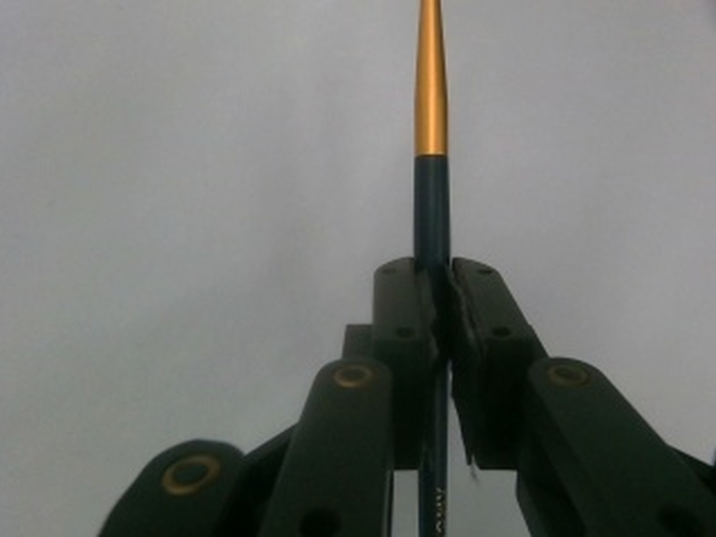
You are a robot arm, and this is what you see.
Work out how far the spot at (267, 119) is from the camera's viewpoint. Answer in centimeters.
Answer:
15.3cm
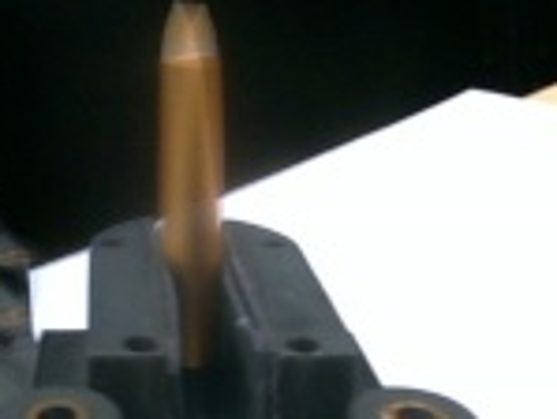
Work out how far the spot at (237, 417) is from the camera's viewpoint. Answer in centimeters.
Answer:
8.3cm
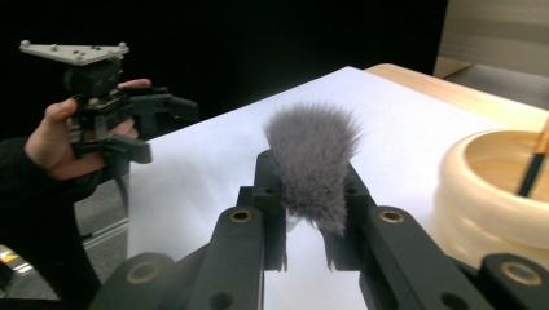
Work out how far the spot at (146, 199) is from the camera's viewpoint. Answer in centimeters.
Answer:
39.7cm
